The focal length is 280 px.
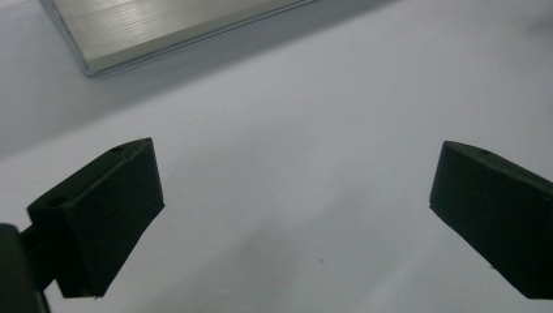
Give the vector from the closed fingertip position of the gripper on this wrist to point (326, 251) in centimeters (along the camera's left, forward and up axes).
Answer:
(-1.4, 2.6, -4.4)

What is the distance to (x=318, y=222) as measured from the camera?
0.15 m

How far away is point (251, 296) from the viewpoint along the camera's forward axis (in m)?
0.12

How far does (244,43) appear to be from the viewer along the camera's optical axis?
241 mm

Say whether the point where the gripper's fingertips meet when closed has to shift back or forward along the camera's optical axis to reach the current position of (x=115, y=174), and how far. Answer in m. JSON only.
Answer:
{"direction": "back", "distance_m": 0.041}

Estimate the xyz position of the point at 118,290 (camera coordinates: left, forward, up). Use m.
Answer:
(0.070, 0.124, -0.059)

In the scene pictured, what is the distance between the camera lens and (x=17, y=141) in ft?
0.56

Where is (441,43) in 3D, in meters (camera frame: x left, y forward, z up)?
(-0.148, 0.252, 0.101)

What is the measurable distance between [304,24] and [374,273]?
223mm

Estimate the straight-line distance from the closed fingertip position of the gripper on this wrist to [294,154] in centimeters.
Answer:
6.1

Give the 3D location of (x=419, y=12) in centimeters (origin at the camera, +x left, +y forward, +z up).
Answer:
(-14.4, 28.4, 14.6)

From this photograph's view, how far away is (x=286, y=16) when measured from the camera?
0.890 ft

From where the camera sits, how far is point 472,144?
0.597 feet

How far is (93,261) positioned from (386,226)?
0.13 metres

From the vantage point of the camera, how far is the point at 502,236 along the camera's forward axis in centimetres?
7.1

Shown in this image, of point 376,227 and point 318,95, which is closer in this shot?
point 376,227

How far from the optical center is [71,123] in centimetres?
18.1

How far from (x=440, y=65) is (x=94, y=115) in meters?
0.26

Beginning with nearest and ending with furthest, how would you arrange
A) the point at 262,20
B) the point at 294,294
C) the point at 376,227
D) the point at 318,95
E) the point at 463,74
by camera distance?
the point at 294,294
the point at 376,227
the point at 318,95
the point at 463,74
the point at 262,20

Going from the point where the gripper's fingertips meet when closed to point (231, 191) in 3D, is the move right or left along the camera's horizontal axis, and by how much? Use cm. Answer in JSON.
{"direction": "left", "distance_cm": 3.5}

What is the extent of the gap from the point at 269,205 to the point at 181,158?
60 mm

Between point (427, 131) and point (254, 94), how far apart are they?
0.12 metres

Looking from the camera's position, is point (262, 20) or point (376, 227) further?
point (262, 20)

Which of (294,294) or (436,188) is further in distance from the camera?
(294,294)

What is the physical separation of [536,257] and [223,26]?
0.814 feet

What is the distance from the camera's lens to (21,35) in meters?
0.23

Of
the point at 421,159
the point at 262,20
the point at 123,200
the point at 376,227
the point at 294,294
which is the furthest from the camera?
the point at 262,20
